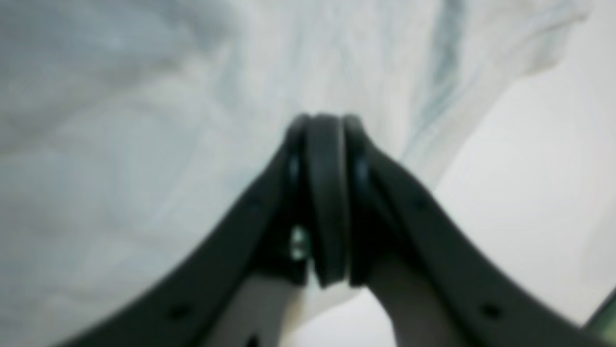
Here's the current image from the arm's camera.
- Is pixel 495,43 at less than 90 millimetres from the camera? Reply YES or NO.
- NO
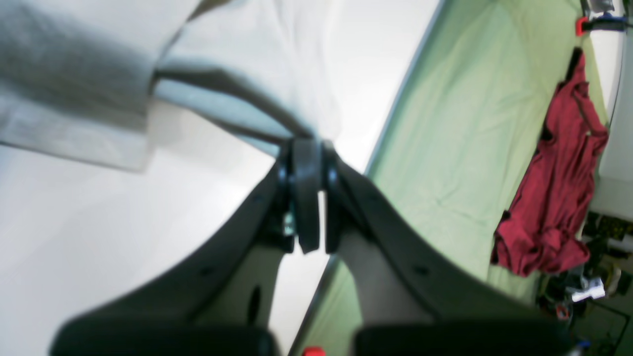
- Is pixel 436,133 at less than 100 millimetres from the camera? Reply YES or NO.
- NO
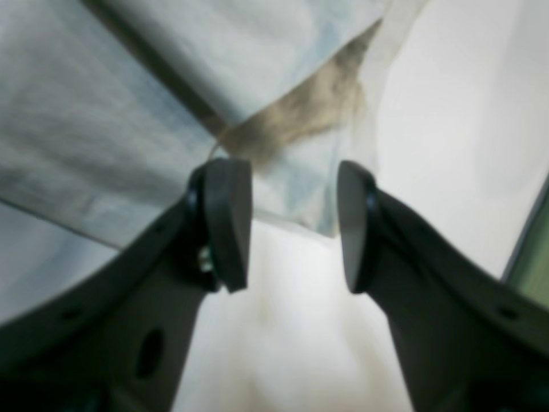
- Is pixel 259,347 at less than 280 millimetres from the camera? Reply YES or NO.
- YES
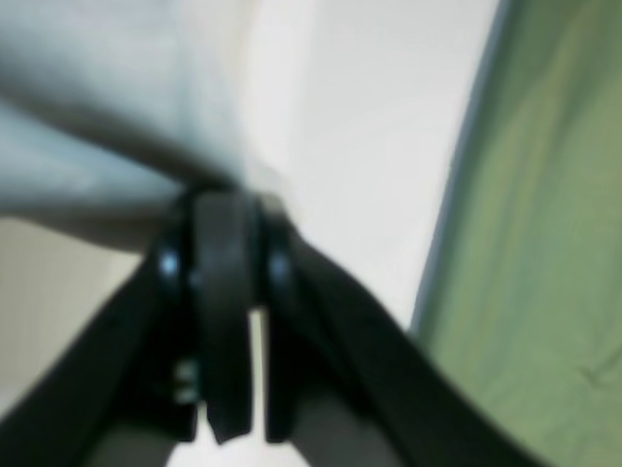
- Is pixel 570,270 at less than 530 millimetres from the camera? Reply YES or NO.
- YES
